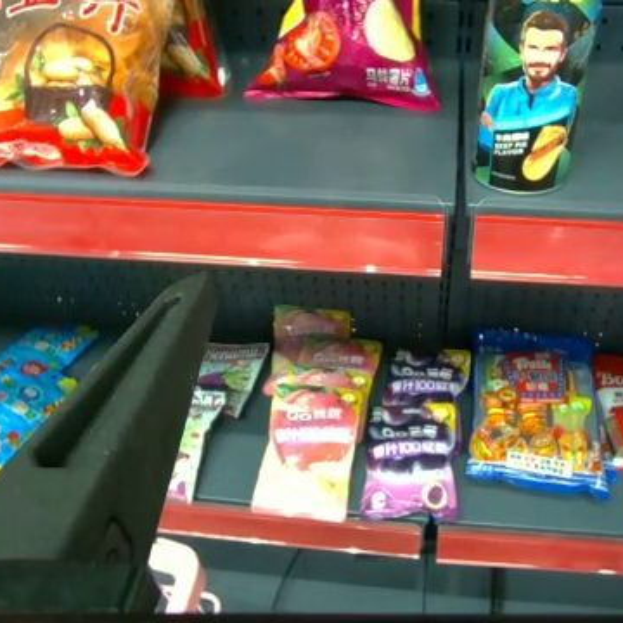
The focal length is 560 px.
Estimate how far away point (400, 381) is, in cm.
77.1
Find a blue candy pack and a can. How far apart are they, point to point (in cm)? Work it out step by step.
Blue candy pack: at (535, 447), depth ~ 67.2 cm
Can: at (539, 40), depth ~ 31.1 cm
Offset across the image ~ 31.9 cm
Depth offset = 67.2 - 31.1 = 36.1 cm
Straight-line distance = sqrt(offset across the image**2 + depth offset**2) = sqrt(31.9**2 + 36.1**2) = 48.2 cm
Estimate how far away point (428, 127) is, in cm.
45.1
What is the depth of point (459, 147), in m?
0.43
